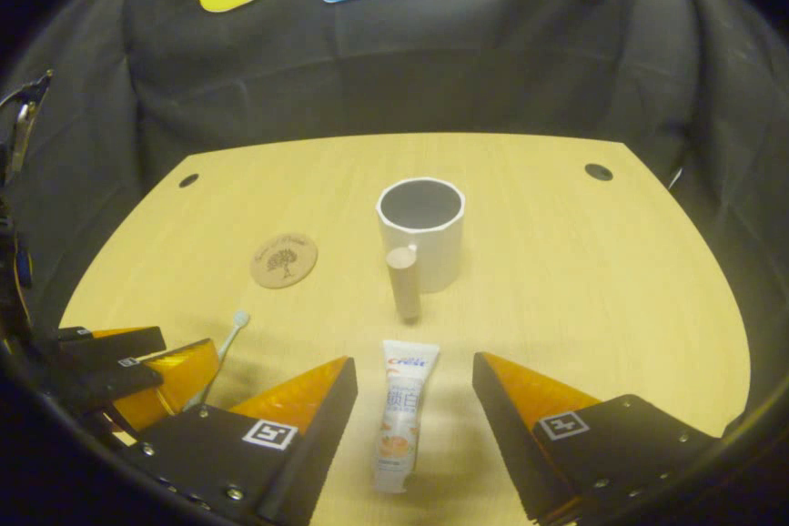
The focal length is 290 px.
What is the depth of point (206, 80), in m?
0.560
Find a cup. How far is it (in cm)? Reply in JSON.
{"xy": [421, 201], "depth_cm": 29.0}
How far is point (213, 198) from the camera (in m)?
0.441
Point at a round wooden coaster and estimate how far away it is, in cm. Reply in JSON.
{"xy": [284, 258], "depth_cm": 32.2}
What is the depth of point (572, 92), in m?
0.510
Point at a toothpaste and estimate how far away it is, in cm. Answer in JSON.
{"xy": [409, 359], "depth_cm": 21.5}
